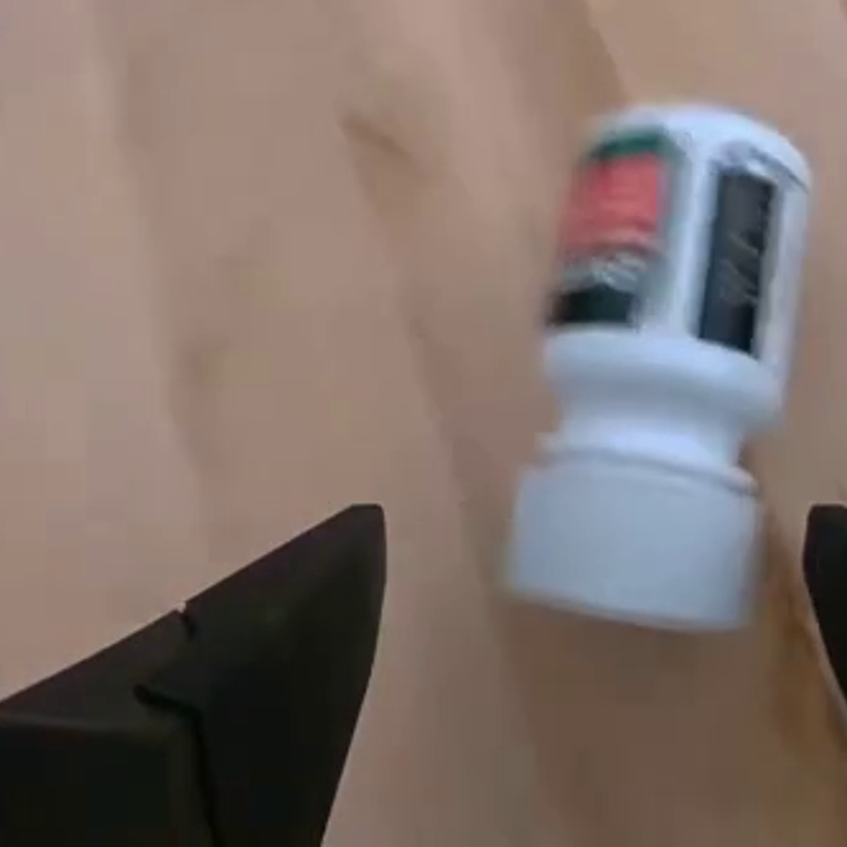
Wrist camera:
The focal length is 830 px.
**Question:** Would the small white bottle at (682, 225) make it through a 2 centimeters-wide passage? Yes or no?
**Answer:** no

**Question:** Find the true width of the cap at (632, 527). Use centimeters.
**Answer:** 2.0 centimeters

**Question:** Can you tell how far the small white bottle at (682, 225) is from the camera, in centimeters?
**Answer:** 10.6 centimeters

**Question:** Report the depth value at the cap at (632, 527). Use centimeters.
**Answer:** 10.1 centimeters

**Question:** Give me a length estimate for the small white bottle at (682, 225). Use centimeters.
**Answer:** 6.7 centimeters

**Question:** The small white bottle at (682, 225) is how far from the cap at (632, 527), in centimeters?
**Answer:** 3.9 centimeters

